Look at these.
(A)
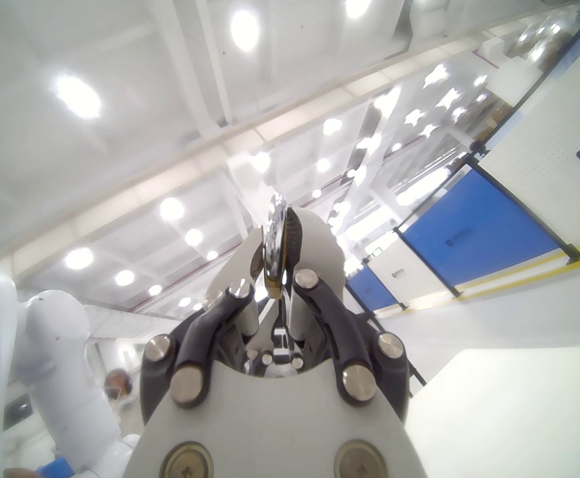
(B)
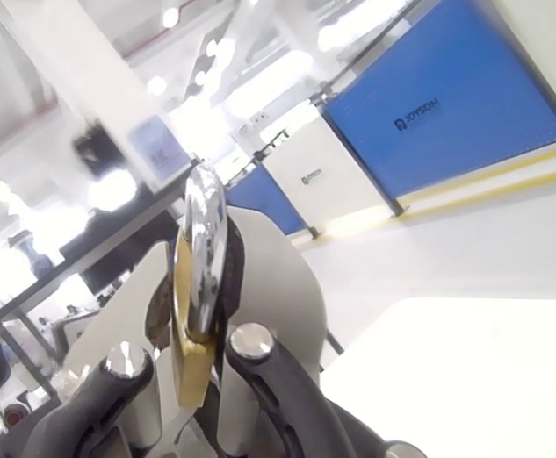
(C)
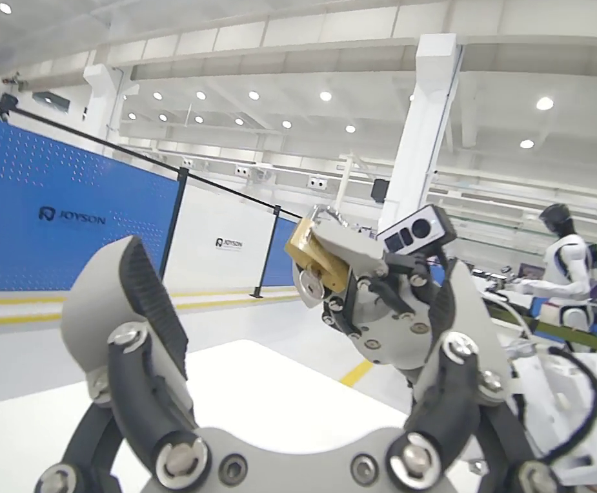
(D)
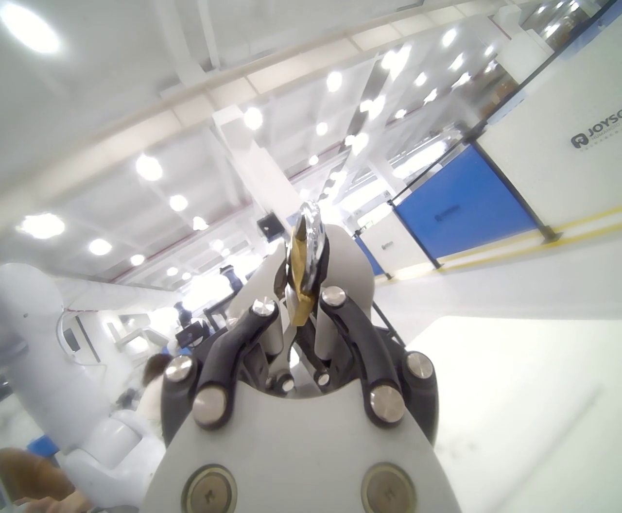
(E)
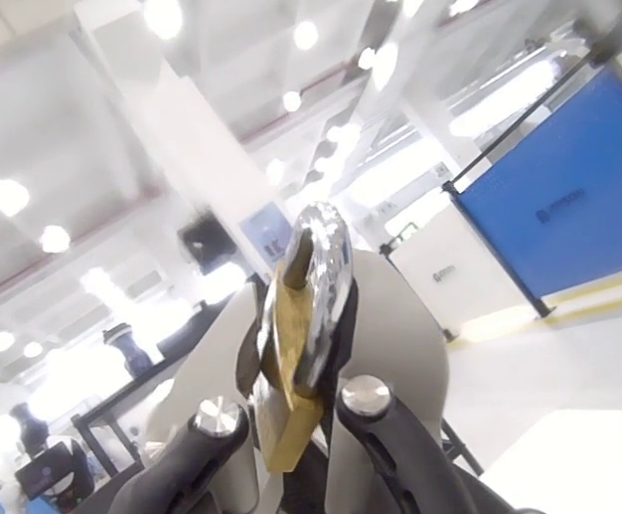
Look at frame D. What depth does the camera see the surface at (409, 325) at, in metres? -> 2.27
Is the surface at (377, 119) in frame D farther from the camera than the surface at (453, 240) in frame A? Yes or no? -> yes
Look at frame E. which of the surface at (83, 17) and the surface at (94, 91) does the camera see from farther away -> surface at (94, 91)
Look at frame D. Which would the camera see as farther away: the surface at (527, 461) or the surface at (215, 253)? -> surface at (215, 253)
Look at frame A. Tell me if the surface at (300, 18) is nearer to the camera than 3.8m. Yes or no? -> yes
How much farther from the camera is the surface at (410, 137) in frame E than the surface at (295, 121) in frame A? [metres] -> 3.41
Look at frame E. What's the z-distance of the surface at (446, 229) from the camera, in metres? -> 3.22
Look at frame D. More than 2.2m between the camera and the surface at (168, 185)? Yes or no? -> yes
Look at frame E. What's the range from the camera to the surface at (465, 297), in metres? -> 3.44
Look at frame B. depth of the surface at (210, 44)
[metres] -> 6.05
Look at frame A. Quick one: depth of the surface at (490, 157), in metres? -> 1.76
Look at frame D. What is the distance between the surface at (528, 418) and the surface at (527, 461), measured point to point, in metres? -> 0.06
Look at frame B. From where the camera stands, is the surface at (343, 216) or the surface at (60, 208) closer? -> surface at (343, 216)
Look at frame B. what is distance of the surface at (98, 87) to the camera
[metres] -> 3.03
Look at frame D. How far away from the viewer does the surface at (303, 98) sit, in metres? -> 3.72
